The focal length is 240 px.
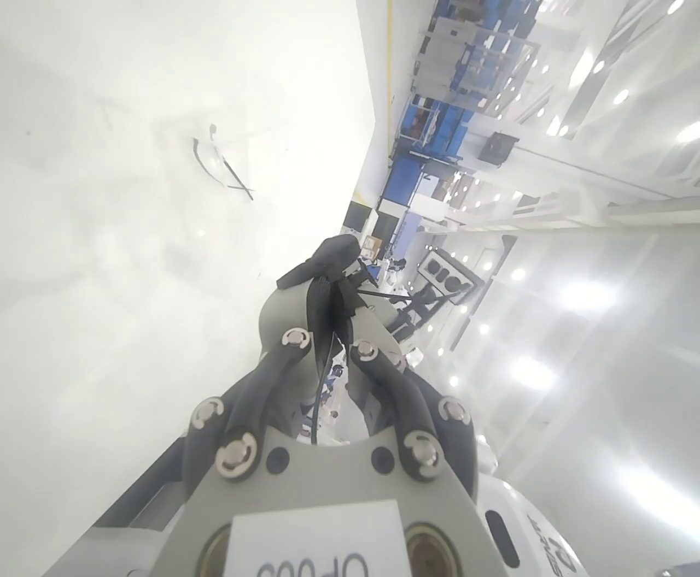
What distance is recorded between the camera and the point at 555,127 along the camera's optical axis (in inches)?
168.33

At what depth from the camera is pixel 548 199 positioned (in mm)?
4305

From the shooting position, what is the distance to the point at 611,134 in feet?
12.004

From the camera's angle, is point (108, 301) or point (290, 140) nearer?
point (108, 301)

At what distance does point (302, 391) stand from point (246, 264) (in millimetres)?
265

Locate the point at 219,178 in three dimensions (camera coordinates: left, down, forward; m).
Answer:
(0.107, -0.099, 0.223)

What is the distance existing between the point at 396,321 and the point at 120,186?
228 mm

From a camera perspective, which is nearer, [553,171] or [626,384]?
[626,384]

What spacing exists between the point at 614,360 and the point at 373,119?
14.574 ft

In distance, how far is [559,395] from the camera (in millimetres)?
3571

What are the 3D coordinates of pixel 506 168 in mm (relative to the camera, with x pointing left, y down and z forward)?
(-3187, -2227, 4571)

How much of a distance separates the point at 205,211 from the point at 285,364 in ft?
0.638

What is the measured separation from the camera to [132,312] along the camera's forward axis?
189 millimetres

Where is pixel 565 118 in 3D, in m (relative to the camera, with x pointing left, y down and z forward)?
(-3.907, -2.882, 4.168)

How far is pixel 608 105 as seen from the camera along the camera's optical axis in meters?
3.679

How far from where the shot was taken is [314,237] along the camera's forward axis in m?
0.577

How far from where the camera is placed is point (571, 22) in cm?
370.1

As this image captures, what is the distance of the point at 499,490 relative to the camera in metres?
0.424

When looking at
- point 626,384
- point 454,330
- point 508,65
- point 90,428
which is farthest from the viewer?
point 454,330

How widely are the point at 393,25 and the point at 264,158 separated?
3398 mm

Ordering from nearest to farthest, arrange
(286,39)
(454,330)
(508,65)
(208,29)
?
(208,29)
(286,39)
(508,65)
(454,330)

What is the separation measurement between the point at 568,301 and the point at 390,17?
447.6 centimetres
